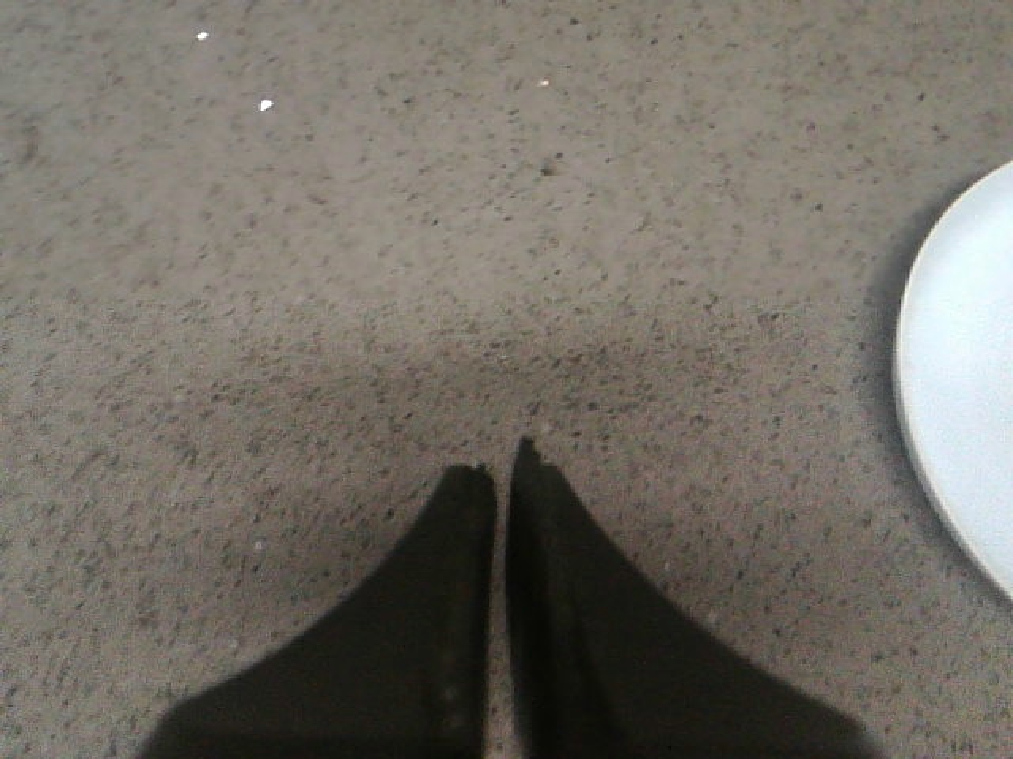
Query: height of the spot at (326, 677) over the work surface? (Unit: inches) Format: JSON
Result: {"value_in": 7.0}
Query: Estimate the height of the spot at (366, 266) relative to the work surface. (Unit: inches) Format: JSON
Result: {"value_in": 0.0}
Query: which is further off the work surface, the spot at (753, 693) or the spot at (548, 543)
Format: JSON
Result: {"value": "spot at (753, 693)"}
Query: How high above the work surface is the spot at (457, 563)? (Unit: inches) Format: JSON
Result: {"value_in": 6.2}
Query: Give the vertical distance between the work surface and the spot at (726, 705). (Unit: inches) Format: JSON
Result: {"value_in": 7.2}
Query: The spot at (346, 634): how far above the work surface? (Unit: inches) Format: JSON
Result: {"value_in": 6.8}
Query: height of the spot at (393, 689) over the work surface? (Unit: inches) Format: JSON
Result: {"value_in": 7.1}
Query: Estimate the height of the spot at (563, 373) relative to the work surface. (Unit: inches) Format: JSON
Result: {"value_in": 0.0}
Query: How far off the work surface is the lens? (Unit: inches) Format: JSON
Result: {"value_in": 9.8}
